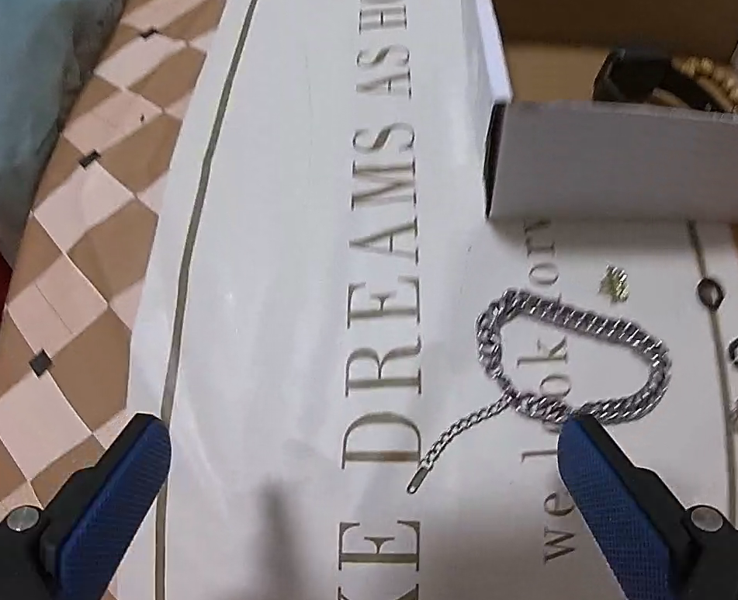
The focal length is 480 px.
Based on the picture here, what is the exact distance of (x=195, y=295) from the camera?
0.195 meters

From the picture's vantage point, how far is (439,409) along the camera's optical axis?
16.5cm

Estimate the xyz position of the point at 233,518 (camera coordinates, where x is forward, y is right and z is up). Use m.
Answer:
(0.159, -0.050, -0.082)

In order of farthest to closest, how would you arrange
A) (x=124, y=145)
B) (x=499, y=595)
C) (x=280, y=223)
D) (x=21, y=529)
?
(x=124, y=145) → (x=280, y=223) → (x=499, y=595) → (x=21, y=529)

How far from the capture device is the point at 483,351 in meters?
0.170

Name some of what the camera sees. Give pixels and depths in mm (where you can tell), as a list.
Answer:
- thick silver chain (576, 355)
- open white cardboard box (659, 171): 144 mm

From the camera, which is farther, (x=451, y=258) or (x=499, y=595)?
(x=451, y=258)

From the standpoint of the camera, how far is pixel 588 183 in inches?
6.12

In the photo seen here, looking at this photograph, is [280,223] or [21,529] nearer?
[21,529]

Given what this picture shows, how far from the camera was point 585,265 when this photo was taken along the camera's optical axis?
176mm

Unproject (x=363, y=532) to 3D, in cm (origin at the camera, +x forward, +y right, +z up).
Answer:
(15.3, -0.2, -8.1)

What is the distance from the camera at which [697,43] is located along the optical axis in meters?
0.195

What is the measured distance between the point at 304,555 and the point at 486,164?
0.151m

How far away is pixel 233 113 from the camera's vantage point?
23.2cm

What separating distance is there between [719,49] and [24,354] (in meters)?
0.422

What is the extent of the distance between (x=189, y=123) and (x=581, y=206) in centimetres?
20.1

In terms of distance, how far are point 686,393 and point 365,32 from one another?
243 mm

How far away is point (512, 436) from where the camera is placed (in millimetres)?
158
